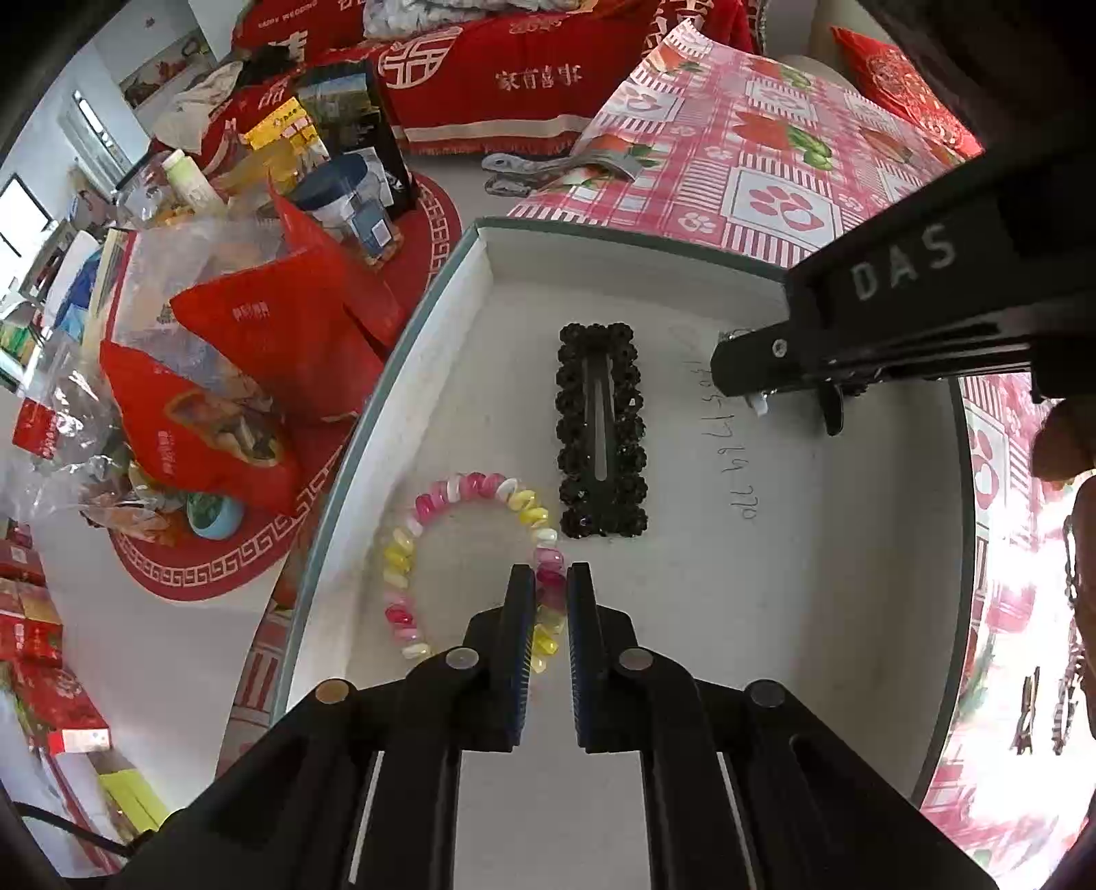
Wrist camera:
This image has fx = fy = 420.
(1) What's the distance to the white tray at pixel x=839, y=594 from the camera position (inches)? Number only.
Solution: 4.7
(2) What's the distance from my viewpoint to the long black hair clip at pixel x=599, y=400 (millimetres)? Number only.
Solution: 141
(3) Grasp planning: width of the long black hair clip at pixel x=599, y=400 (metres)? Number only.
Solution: 0.029
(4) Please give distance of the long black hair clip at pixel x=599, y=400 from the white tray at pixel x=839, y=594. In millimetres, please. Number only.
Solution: 110
